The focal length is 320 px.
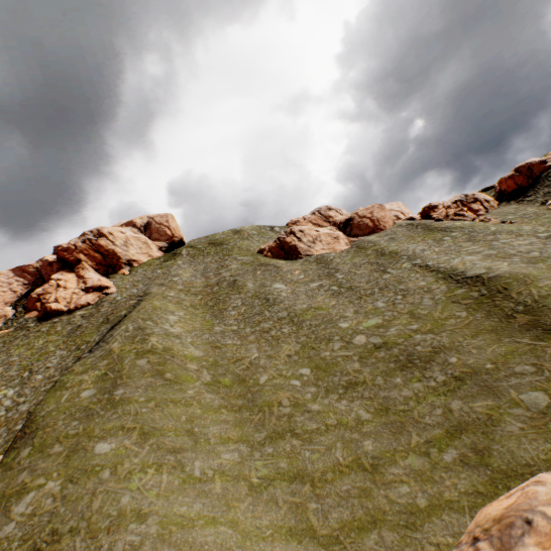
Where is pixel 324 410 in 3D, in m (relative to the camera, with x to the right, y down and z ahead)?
(3.32, 9.14, 21.63)

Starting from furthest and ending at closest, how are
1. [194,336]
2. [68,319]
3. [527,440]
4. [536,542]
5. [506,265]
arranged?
[68,319]
[194,336]
[506,265]
[527,440]
[536,542]

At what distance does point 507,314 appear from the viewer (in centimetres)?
2346

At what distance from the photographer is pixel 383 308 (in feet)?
104

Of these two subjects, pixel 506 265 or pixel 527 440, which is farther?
pixel 506 265

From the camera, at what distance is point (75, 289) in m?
59.5

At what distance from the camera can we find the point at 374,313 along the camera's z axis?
31.3m

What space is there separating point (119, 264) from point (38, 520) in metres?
56.6

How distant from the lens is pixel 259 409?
23015 millimetres

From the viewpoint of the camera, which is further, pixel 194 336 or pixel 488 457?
pixel 194 336

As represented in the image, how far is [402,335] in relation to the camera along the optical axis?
26.4 m

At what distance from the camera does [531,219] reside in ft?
139

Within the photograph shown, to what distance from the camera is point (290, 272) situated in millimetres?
49586

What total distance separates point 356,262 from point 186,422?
1245 inches

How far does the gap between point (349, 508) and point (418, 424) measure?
20.7 feet

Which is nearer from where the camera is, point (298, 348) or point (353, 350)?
point (353, 350)

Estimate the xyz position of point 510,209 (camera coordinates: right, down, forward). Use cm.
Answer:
(3750, -1047, 5061)

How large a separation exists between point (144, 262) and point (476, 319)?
62.1 meters

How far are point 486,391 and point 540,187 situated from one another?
49924mm

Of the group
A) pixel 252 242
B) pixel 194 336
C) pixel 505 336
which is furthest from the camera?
pixel 252 242

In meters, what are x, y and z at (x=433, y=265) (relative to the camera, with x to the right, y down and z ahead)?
(17.59, -1.01, 35.42)

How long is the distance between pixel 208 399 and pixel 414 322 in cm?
1813

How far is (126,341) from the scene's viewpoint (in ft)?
104
